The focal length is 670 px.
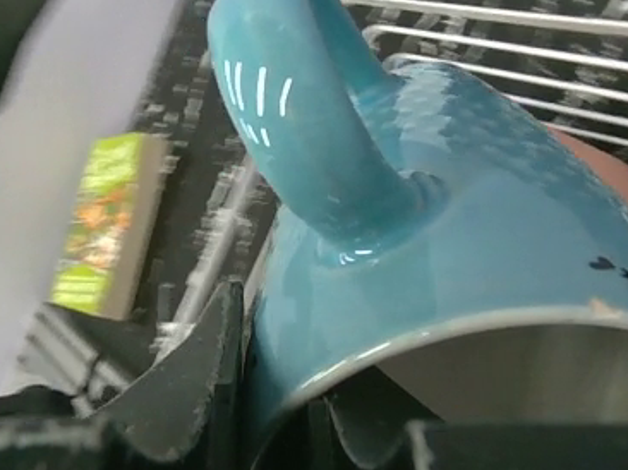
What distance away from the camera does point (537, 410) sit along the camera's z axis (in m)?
0.143

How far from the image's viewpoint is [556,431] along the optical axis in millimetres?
35

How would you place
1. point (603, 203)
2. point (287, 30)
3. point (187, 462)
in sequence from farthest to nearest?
point (603, 203), point (287, 30), point (187, 462)

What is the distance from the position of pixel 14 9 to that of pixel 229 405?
0.204m

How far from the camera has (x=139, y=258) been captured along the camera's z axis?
0.695 metres

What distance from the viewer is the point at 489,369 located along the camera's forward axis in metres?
0.149

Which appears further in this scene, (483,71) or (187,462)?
(483,71)

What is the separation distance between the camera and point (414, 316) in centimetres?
8.4

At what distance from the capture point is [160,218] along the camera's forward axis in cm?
69.6

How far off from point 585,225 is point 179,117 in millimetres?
665

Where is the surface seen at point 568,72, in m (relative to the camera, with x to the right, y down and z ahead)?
(0.159, -0.101, 0.424)

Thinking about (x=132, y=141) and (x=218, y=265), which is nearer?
(x=218, y=265)

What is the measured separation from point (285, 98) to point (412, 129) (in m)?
0.044

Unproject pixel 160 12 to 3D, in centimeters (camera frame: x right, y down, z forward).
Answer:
(-18.9, -27.4, 81.2)

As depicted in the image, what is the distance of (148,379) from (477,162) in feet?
0.198

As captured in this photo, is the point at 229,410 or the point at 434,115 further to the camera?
the point at 434,115

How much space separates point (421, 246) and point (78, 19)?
0.761 metres

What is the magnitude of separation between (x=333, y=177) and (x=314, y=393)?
0.029 m

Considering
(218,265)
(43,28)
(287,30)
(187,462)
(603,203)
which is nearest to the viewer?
(187,462)

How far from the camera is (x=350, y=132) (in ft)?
0.277

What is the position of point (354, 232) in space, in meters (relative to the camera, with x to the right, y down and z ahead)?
(0.005, 0.000, 0.091)

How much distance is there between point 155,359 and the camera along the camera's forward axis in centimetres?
63.3

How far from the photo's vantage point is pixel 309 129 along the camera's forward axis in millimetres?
81
